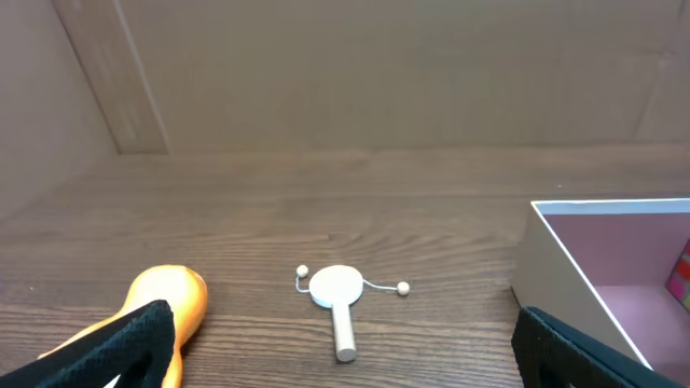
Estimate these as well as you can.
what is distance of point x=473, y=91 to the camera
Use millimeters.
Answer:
528 millimeters.
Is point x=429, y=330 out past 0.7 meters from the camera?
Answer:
No.
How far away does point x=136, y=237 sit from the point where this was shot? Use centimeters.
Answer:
43.0 centimeters.
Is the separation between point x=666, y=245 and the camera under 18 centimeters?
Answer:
No.
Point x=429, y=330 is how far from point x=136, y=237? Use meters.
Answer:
0.363 meters.
